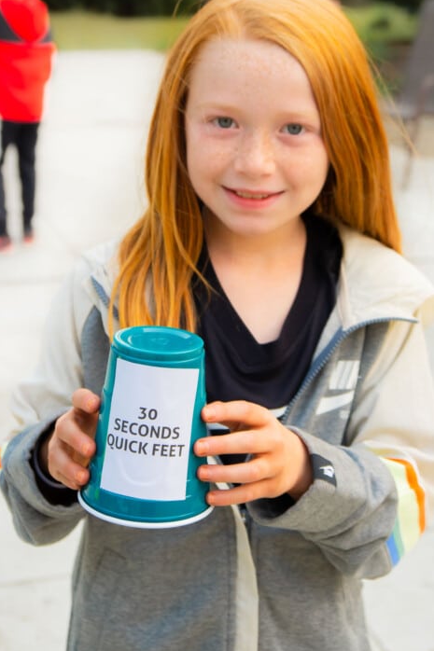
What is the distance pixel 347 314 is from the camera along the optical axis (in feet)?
5.65

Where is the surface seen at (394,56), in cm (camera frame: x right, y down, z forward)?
(226, -344, 1438)

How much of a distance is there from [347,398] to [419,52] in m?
8.67

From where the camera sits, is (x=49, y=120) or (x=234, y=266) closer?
(x=234, y=266)

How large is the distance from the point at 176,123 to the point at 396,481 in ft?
2.09

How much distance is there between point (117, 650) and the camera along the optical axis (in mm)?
1732

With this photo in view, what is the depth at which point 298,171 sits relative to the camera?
164cm

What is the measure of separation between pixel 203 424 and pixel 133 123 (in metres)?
9.61

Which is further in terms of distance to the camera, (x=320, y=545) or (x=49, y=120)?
(x=49, y=120)

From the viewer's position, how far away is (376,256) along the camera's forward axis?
5.94 ft

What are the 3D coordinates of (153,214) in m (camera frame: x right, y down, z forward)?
(-0.10, -0.18, 1.80)

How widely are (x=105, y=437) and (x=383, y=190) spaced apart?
718mm

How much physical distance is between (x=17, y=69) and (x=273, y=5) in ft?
17.1

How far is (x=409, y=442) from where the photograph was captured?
1.70m

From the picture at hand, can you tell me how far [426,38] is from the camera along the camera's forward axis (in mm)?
9968

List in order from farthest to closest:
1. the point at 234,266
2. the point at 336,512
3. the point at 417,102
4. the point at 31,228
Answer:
the point at 417,102 → the point at 31,228 → the point at 234,266 → the point at 336,512

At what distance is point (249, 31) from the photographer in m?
1.62

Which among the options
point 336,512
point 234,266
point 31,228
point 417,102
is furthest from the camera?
point 417,102

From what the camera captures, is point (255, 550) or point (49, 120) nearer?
point (255, 550)

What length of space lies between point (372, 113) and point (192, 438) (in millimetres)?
666

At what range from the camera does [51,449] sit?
1.49m

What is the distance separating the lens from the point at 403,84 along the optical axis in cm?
992

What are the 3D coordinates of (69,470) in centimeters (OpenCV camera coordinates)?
(-19, 18, 143)
